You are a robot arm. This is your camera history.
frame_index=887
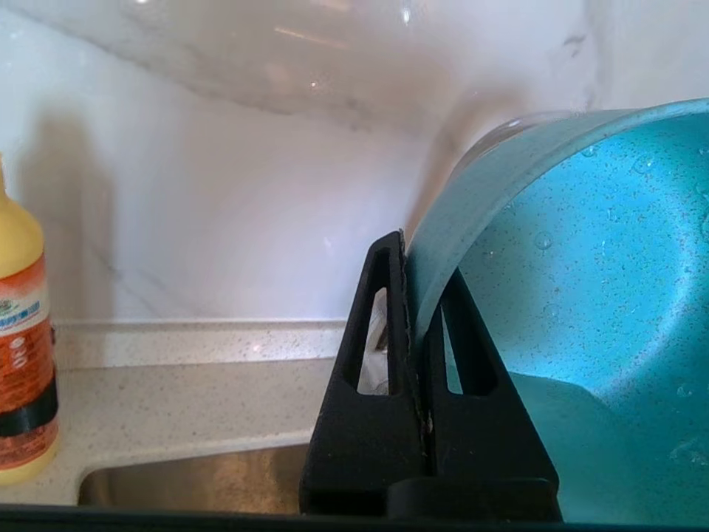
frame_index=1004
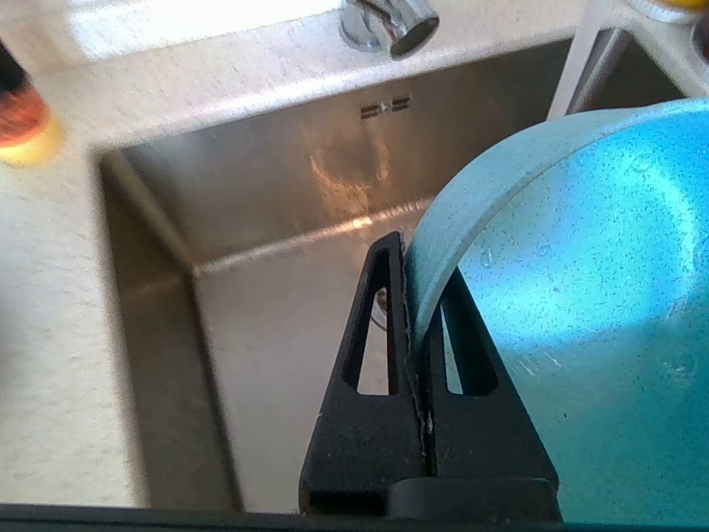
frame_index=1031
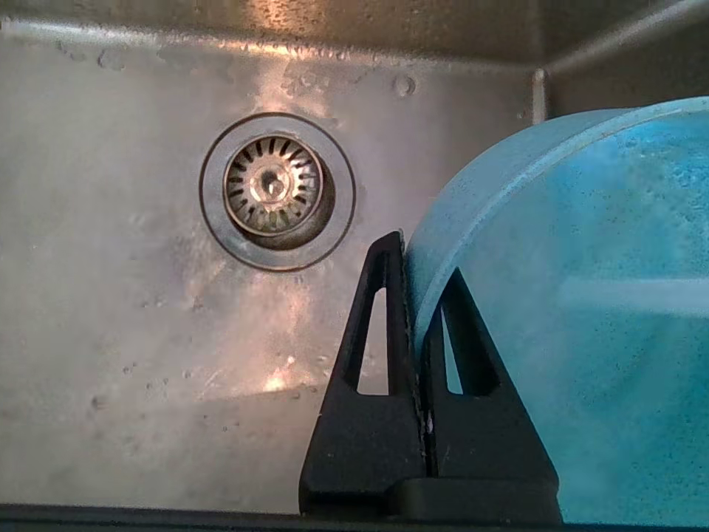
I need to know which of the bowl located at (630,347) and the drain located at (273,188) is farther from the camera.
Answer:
Looking at the bowl located at (630,347) and the drain located at (273,188), the one further back is the drain.
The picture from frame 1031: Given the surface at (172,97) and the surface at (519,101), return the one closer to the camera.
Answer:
Weighing the surface at (172,97) against the surface at (519,101) for camera distance, the nearer is the surface at (172,97).
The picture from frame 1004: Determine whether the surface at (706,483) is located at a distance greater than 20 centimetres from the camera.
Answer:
nope
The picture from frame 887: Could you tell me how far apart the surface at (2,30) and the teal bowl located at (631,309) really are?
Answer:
The actual distance between the surface at (2,30) and the teal bowl located at (631,309) is close to 35.7 centimetres.
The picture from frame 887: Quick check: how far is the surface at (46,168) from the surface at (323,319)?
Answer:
The straight-line distance between the surface at (46,168) and the surface at (323,319) is 27.3 centimetres.
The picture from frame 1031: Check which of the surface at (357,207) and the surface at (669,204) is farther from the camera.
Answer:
As for the surface at (357,207) and the surface at (669,204), the farther away is the surface at (357,207).
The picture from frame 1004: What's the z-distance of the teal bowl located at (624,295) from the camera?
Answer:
Along the camera's viewing axis, the teal bowl located at (624,295) is 15.3 centimetres out.
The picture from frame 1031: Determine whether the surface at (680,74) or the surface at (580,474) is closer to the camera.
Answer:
When the surface at (680,74) and the surface at (580,474) are compared by distance to the camera, the closer is the surface at (580,474).
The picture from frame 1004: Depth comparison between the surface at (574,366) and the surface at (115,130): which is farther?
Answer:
Between the surface at (574,366) and the surface at (115,130), the greater distance from the camera belongs to the surface at (115,130).
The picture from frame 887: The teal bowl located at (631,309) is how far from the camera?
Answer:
The depth of the teal bowl located at (631,309) is 15.2 centimetres.
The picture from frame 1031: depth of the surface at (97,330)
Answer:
The distance between the camera and the surface at (97,330) comes out to 31.9 centimetres.
